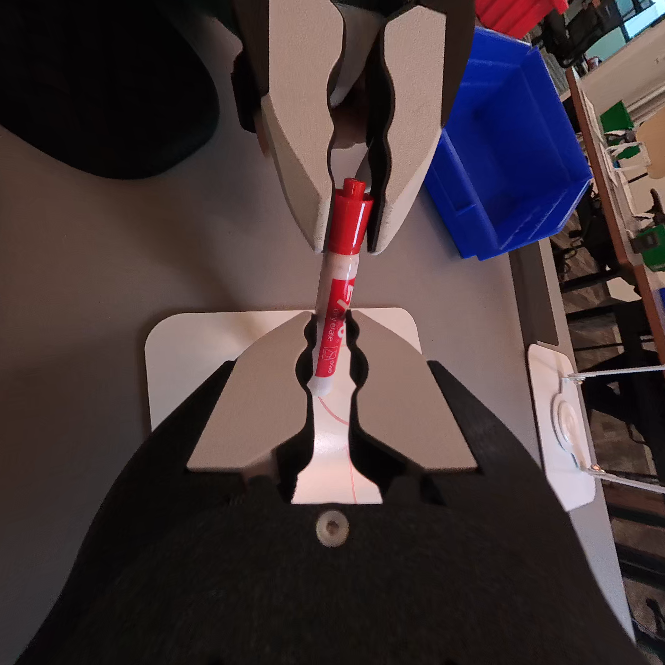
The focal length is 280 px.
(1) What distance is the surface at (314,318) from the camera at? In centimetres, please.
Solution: 12.7 centimetres
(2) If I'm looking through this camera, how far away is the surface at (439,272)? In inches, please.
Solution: 13.1 inches
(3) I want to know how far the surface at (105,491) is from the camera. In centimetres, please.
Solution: 13.4 centimetres
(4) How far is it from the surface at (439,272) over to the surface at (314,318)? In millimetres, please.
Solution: 255 millimetres
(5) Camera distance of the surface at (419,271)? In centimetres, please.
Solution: 31.2 centimetres
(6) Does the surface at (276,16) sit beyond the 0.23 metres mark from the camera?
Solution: No
